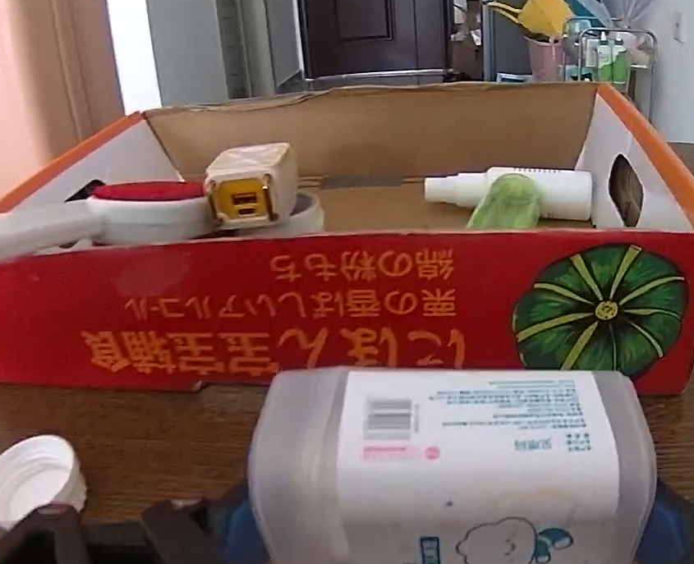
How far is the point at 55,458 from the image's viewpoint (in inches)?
7.70

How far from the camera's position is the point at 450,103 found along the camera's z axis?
0.378m

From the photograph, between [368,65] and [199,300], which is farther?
[368,65]

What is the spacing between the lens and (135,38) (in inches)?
98.59

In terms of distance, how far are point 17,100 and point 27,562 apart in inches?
16.63

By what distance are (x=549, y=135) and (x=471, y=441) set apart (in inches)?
12.49

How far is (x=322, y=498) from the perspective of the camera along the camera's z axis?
0.103m

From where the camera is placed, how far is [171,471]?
206mm

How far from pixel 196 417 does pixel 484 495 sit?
0.510 feet

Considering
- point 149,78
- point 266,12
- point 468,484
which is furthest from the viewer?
point 266,12

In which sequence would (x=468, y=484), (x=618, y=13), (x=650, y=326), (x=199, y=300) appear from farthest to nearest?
(x=618, y=13) → (x=199, y=300) → (x=650, y=326) → (x=468, y=484)

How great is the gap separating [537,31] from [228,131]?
7.500 ft

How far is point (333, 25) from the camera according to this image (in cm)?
438.5

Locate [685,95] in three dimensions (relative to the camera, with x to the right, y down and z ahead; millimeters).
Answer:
(893, -528, 1424)

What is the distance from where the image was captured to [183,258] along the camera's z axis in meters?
0.203

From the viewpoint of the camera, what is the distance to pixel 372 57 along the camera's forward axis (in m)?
4.469

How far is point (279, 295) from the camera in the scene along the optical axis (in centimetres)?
20.4

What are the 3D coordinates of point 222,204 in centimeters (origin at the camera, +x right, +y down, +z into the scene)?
(-6.4, -4.0, 30.7)

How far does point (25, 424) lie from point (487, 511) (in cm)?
22.0

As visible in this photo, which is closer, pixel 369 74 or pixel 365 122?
pixel 365 122

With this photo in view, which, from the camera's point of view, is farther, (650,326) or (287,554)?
(650,326)

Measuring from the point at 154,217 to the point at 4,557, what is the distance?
21.4cm

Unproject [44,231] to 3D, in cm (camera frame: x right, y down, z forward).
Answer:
(-11.9, -2.1, 21.9)
